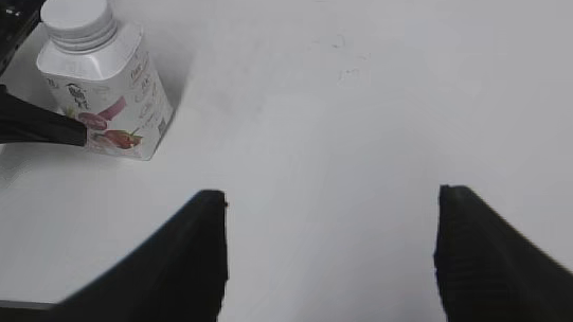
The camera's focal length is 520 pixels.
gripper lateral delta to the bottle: 136 mm left
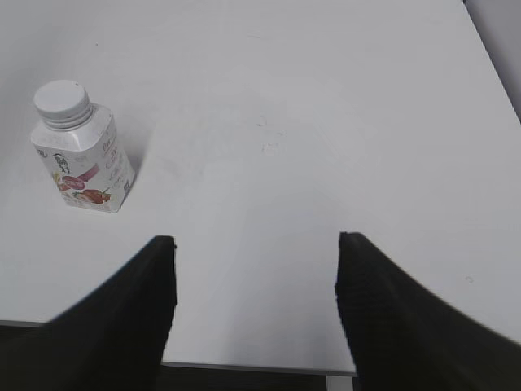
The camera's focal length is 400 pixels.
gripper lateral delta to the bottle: 136 mm left
